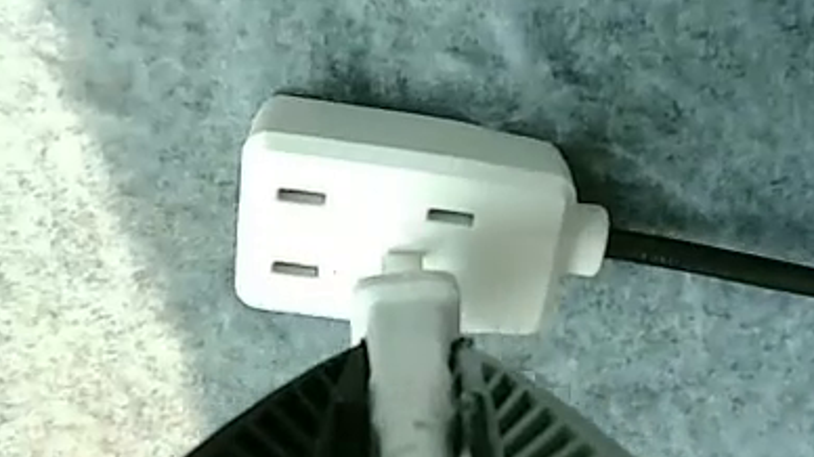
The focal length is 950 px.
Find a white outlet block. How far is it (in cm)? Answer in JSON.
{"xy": [393, 208], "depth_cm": 13.9}
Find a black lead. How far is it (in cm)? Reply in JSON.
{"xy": [812, 284], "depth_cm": 15.5}
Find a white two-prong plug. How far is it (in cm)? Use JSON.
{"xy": [408, 311], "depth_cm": 13.0}
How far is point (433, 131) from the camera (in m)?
0.143
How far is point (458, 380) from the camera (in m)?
0.123
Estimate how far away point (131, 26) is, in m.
0.146
